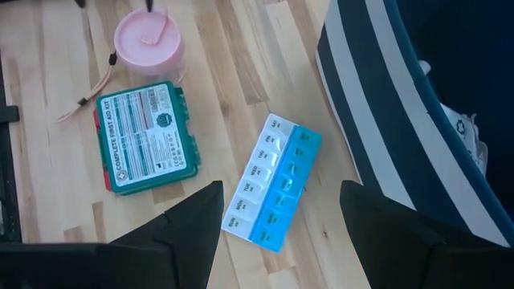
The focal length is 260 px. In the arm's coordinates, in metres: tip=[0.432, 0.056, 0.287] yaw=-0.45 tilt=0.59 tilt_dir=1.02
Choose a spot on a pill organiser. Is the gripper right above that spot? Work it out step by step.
Pill organiser: at (258, 219)
Where the gripper would land: (250, 203)
Gap right in the image ≈ 0.011 m
Gap up in the image ≈ -0.023 m
Image right, in the arm's axes = (cos(yaw), sin(yaw)) = (cos(-0.45), sin(-0.45)) = (0.900, -0.435)
Image up, in the arm's axes = (-sin(yaw), cos(yaw)) = (0.435, 0.900)
Move = gap right × image right + gap up × image up = 0.011 × (0.900, -0.435) + (-0.023) × (0.435, 0.900) = (0.000, -0.025) m
Target = tip + move = (0.432, 0.056) + (0.000, -0.025) = (0.432, 0.031) m
Distance to move = √(0.000² + (-0.025)²) = 0.025 m
Lined up (within 0.02 m)? 0.025 ≥ 0.02, so no
